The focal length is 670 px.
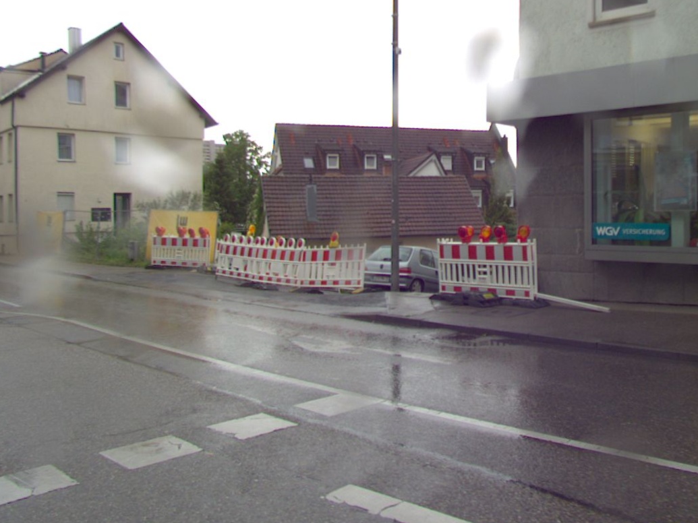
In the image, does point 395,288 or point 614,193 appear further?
point 395,288

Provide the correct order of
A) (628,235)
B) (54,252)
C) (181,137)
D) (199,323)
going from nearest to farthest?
(628,235)
(199,323)
(54,252)
(181,137)

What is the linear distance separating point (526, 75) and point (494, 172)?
3448 centimetres

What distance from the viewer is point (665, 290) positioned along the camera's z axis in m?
10.1

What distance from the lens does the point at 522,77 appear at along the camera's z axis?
11708 mm

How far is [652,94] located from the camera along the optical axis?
948 cm

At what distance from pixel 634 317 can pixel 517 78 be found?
16.7 feet

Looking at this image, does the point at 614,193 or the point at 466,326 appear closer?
the point at 466,326

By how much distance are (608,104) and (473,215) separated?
2468cm

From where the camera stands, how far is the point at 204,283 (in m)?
19.4

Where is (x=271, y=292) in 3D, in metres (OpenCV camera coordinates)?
(-1.87, 0.73, 17.03)

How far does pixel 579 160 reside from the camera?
11.0 m

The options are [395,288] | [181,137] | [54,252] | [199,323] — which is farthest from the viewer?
[181,137]

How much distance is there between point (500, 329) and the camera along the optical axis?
30.8 feet

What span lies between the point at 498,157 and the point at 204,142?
19310 millimetres

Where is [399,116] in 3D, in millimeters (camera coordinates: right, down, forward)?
(1120, -3077, 14552)

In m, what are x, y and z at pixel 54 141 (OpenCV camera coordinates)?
(-14.48, -5.84, 34.89)

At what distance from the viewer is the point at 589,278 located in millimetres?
11024

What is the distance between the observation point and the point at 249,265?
61.2ft

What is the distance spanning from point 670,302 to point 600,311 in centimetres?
116

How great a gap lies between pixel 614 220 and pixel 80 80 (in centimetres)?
3167

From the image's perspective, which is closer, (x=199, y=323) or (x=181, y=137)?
(x=199, y=323)

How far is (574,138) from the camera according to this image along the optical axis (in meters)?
11.0
